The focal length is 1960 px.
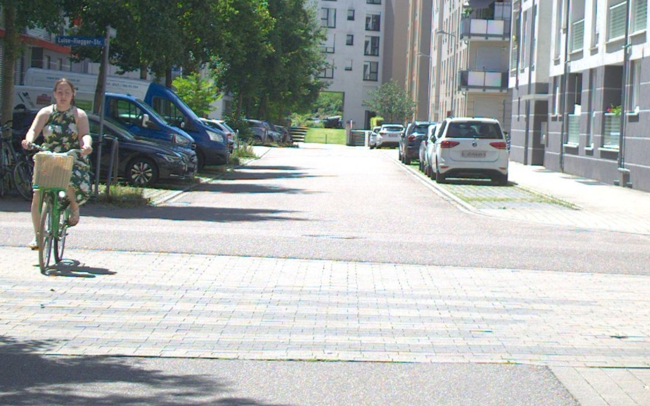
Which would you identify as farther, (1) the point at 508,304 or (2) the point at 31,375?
(1) the point at 508,304

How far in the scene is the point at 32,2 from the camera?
32.2 metres

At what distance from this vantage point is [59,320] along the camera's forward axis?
47.2ft

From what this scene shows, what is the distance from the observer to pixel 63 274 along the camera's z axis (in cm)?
1795

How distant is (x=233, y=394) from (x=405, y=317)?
453cm

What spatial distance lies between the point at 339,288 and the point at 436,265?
2.92 m

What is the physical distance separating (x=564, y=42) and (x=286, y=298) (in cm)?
5562

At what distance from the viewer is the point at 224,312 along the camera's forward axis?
1519 cm

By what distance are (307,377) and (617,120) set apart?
42207 millimetres

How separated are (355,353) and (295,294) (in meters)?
4.06

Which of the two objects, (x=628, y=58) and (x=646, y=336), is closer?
(x=646, y=336)

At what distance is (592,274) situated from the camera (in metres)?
20.5

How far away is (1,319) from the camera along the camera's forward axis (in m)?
14.4

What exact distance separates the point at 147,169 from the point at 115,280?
24.1 metres

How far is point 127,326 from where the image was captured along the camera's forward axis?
46.5 ft

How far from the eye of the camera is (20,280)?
17.2 meters

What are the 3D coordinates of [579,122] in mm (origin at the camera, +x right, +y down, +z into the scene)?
(7970, -2510, 61221)

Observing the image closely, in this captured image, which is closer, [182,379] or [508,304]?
[182,379]

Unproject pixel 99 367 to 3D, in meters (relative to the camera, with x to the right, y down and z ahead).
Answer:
(-1.35, 0.98, 11.90)

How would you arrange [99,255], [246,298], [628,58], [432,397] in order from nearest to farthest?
[432,397]
[246,298]
[99,255]
[628,58]

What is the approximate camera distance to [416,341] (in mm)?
13791

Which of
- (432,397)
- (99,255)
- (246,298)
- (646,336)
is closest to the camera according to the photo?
(432,397)

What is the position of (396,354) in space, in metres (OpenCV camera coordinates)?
(0.47, 0.98, 12.89)
